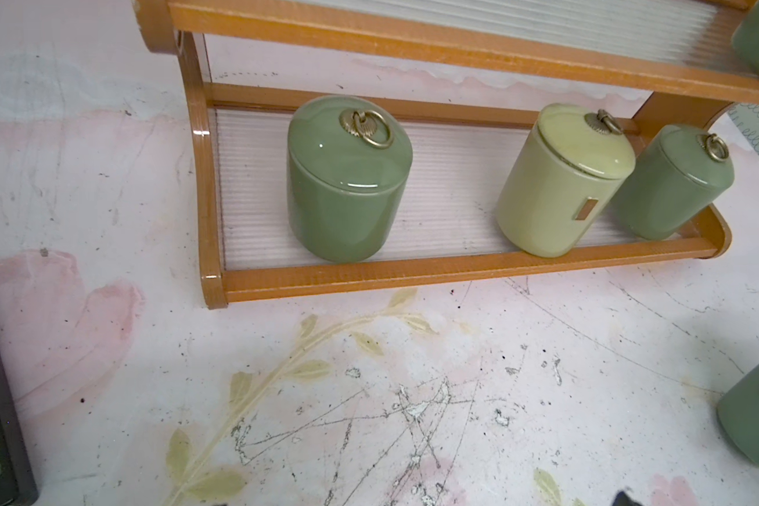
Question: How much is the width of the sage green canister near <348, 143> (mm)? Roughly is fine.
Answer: 69 mm.

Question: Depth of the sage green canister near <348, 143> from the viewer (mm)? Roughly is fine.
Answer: 219 mm.

